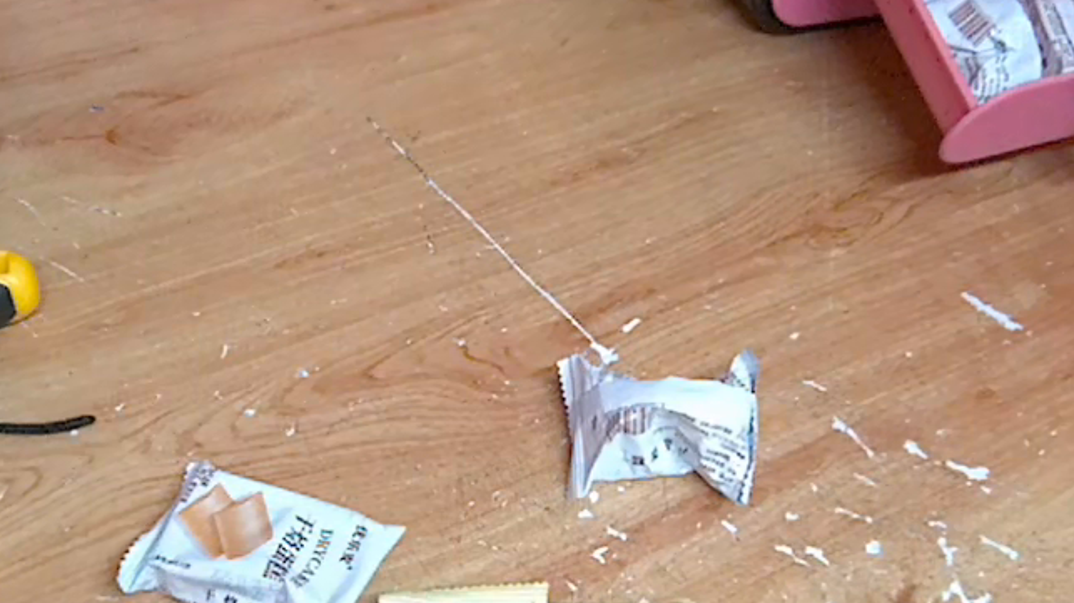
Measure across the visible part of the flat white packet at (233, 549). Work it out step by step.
True size ≈ 7.3 cm
Endpoints: (157, 523), (363, 595)
Size in the image = √((363 − 157)² + (595 − 523)²) = 218 px
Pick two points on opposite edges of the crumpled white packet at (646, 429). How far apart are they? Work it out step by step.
True size ≈ 6.9 cm
Endpoints: (568, 429), (759, 429)
Size in the image = 759 − 568 = 191 px
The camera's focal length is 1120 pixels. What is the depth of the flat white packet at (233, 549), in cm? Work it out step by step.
Distance = focal length × true size ÷ size in the image = 1120 × 7.3 ÷ 218 = 37.5 cm
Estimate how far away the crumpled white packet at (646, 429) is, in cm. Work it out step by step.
Distance = focal length × true size ÷ size in the image = 1120 × 6.9 ÷ 191 = 40.5 cm
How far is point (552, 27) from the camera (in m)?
0.58
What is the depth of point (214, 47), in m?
0.55
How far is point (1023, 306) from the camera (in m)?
0.47
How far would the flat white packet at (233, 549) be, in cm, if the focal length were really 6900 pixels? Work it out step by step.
Distance = focal length × true size ÷ size in the image = 6900 × 7.3 ÷ 218 = 231.1 cm
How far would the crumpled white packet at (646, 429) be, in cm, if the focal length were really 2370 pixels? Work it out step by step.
Distance = focal length × true size ÷ size in the image = 2370 × 6.9 ÷ 191 = 85.6 cm
